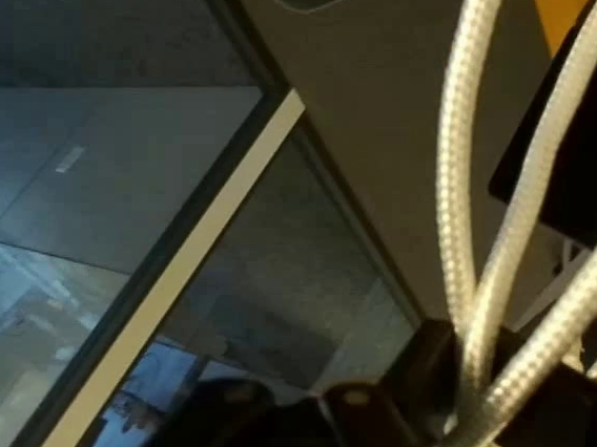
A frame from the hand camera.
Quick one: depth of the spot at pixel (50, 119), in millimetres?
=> The depth is 3678 mm.
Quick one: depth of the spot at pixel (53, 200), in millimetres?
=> The depth is 3223 mm.
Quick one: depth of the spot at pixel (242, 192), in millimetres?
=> The depth is 2834 mm.
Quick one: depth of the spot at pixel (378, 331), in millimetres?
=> The depth is 3742 mm.
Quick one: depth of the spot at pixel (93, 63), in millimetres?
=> The depth is 3496 mm.
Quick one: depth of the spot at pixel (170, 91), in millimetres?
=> The depth is 3371 mm.
